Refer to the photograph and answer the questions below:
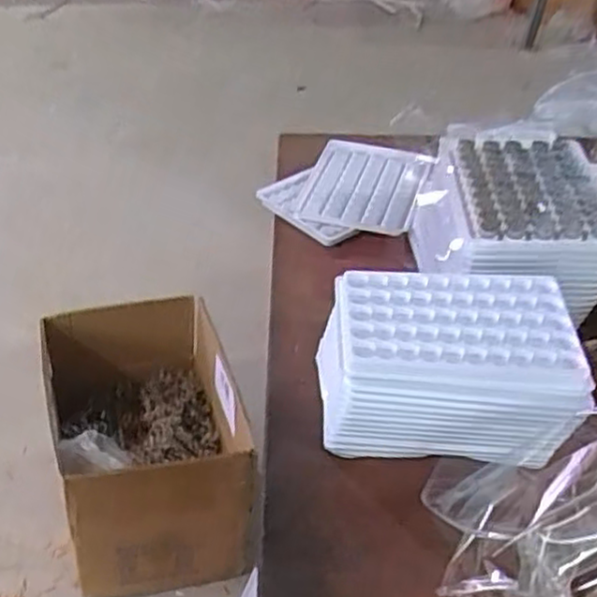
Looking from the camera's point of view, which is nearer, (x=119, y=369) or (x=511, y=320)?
(x=511, y=320)

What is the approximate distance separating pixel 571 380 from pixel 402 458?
0.317 feet

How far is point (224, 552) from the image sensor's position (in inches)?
41.54

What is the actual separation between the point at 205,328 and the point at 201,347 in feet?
0.116

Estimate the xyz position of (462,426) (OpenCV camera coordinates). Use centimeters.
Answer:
(9.1, 7.5, 42.0)

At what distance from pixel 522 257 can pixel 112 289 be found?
1.478m

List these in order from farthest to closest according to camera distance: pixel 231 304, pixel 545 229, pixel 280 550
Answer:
pixel 231 304, pixel 545 229, pixel 280 550

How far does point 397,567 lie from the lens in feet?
1.230

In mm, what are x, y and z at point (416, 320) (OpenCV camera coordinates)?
(65, 16, 433)

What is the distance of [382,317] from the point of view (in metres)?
0.433

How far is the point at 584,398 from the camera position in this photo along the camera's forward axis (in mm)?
406

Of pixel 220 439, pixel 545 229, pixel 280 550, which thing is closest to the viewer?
pixel 280 550

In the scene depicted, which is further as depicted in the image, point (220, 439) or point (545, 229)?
point (220, 439)

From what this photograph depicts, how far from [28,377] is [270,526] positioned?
125.5 centimetres

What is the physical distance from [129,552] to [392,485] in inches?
27.88

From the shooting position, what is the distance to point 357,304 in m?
0.442

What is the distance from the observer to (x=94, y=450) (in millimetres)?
986

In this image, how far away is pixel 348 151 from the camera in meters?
0.711

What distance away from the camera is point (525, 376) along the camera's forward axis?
0.410 m

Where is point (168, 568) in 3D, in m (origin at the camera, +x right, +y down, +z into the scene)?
(-0.198, 0.423, 1.045)

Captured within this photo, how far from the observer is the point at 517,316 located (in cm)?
44.3

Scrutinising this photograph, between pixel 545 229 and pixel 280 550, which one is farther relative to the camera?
pixel 545 229

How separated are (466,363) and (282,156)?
0.442 m
